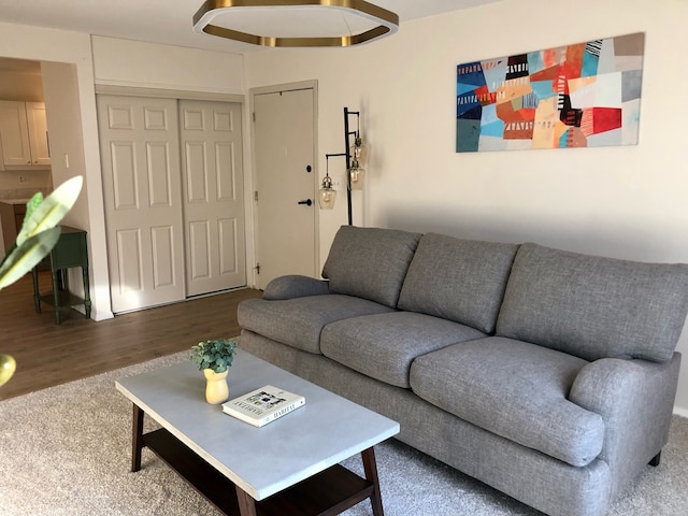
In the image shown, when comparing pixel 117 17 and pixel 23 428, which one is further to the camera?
pixel 117 17

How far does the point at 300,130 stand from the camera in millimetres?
5000

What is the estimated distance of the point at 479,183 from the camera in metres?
3.72

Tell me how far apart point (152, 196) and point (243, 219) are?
99cm

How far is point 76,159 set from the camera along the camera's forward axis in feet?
15.4

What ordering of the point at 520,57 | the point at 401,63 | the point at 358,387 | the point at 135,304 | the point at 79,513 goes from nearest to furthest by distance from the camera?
the point at 79,513 < the point at 358,387 < the point at 520,57 < the point at 401,63 < the point at 135,304

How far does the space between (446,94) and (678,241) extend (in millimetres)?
1708

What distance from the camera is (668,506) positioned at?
86.0 inches

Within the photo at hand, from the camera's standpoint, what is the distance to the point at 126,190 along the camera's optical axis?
15.9 ft

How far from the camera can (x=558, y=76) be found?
3.24 m

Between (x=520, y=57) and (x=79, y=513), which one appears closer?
(x=79, y=513)

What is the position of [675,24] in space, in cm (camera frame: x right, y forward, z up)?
(163, 279, 115)

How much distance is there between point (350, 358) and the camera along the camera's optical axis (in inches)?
107

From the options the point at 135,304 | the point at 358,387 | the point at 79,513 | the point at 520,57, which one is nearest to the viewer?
the point at 79,513

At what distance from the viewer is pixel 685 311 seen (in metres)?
2.25

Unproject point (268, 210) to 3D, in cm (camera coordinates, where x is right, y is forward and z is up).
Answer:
(-73, 551, 46)

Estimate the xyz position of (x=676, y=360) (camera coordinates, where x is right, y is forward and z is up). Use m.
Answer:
(1.38, 2.36, -0.43)

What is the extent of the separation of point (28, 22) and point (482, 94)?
10.6 ft

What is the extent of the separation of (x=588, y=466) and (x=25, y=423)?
2644 mm

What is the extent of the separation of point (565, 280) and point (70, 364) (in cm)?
308

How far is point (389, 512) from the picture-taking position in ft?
7.12

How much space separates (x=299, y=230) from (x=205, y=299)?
45.3 inches
